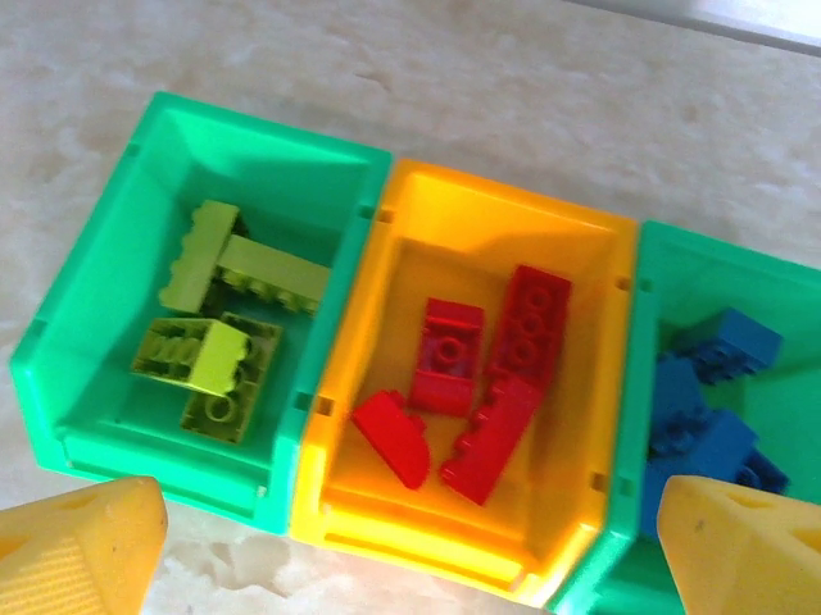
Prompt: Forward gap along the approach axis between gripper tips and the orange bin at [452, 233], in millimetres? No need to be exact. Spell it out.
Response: Two hundred millimetres

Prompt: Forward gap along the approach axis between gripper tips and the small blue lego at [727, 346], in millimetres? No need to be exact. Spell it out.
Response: One hundred fifty-two millimetres

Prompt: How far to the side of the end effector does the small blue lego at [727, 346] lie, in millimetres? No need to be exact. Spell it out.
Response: Right by one hundred sixty-one millimetres

